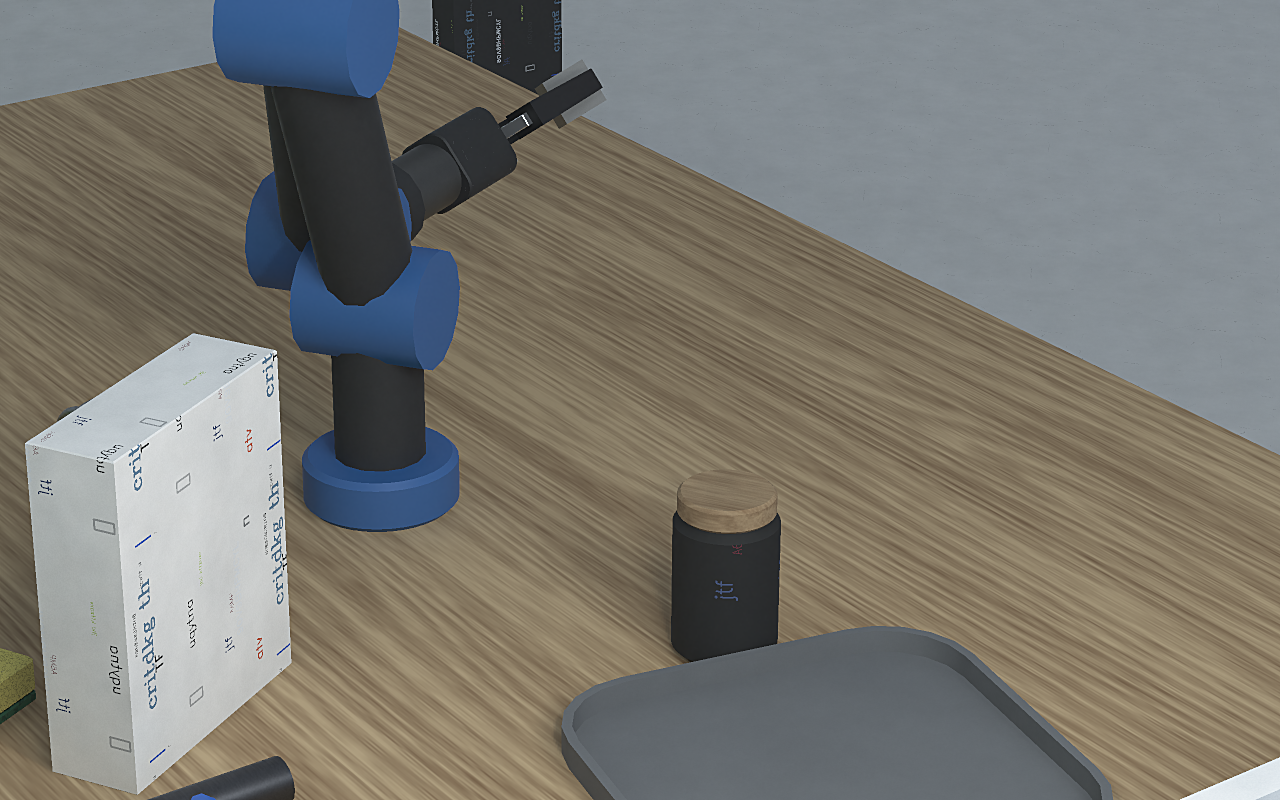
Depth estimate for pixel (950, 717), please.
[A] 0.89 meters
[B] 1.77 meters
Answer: [B]
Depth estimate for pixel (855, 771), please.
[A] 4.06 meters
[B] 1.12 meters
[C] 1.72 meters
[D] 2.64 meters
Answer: [C]
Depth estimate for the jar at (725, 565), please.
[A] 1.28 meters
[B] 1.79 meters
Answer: [B]
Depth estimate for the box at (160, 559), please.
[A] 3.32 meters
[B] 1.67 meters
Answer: [B]
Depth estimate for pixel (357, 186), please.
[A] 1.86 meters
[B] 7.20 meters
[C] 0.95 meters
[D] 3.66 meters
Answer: [A]
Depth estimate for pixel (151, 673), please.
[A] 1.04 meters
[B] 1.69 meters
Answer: [B]
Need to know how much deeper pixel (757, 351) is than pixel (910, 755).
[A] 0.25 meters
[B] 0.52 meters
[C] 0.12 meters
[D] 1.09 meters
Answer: [B]
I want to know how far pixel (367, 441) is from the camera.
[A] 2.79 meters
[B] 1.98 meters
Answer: [B]
